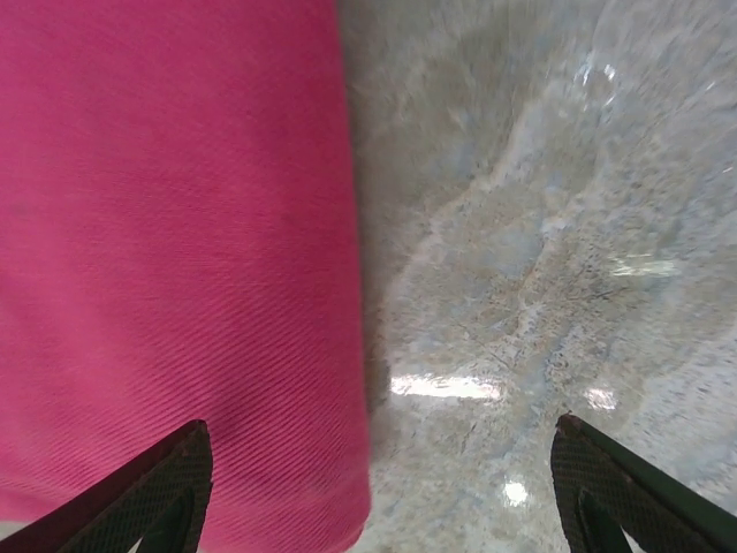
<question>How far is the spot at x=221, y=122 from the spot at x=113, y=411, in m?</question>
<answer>about 0.081 m</answer>
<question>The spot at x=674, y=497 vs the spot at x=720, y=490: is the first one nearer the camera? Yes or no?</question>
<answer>yes</answer>
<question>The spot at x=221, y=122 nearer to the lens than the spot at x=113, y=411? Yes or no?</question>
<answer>yes</answer>
